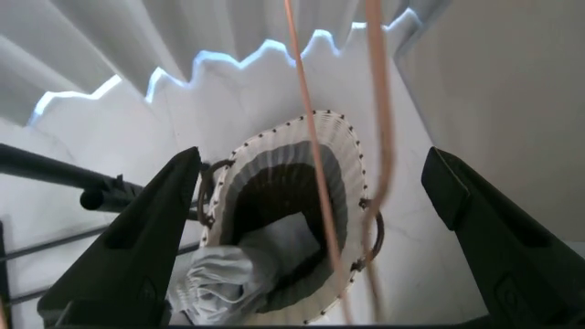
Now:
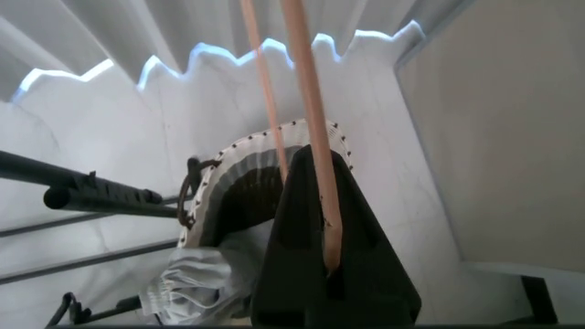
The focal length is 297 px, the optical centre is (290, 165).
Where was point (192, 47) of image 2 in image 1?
[194, 55]
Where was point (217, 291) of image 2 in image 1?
[241, 287]
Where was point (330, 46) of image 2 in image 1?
[328, 41]
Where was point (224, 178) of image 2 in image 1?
[237, 178]
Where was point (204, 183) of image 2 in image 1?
[220, 182]
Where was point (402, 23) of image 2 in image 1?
[398, 11]
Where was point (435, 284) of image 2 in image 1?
[454, 267]
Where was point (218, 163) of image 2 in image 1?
[232, 162]
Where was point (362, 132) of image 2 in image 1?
[368, 123]
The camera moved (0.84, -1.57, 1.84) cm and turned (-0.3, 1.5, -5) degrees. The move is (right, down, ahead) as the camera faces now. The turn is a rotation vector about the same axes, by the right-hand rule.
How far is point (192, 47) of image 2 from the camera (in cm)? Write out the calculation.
Match in image 1: (194, 55)
Lens distortion: small
With the camera's turn undone = (194, 55) rotated by (0.3, -1.5, 5) degrees = (195, 44)
Disparity in x = 195 - 192 = 3 px, too small to triangulate
Depth ≈ 103.8 cm
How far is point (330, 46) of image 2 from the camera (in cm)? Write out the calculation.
Match in image 1: (328, 41)
Lens distortion: small
With the camera's turn undone = (328, 41) rotated by (0.3, -1.5, 5) degrees = (331, 43)
Disparity in y = 43 - 46 = -3 px, too small to triangulate
Depth ≈ 118.1 cm
